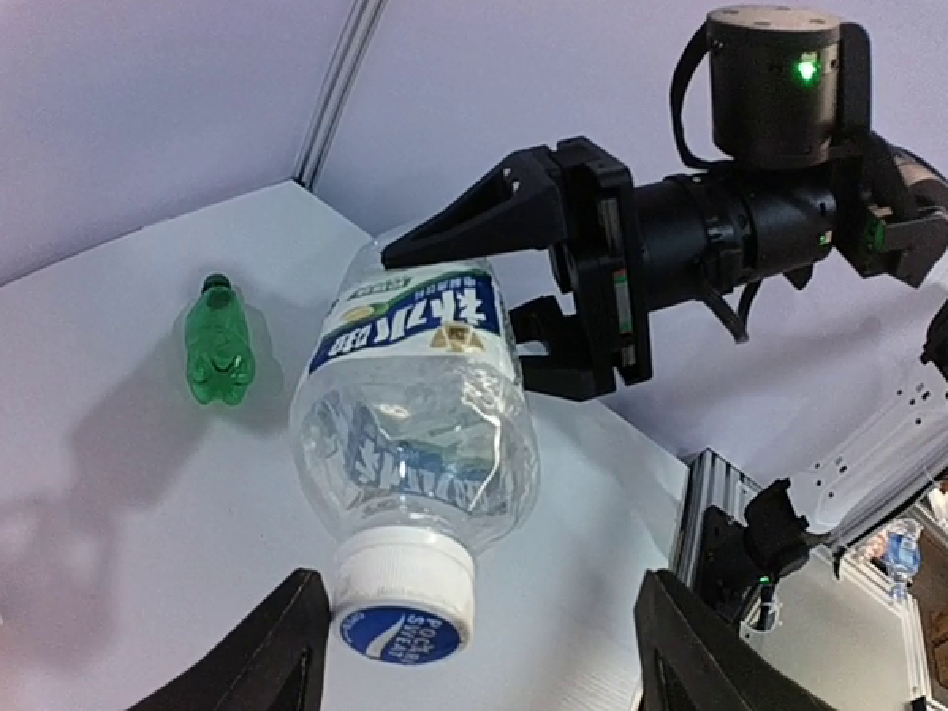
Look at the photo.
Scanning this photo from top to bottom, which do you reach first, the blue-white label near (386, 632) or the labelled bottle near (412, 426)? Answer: the labelled bottle
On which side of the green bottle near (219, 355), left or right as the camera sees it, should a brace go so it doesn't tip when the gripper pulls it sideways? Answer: right
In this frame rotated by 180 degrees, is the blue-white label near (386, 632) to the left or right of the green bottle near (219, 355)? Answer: left
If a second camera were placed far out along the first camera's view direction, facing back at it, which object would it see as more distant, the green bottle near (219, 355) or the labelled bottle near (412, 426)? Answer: the labelled bottle
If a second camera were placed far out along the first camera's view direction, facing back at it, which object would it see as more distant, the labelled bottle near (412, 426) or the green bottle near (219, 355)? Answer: the labelled bottle
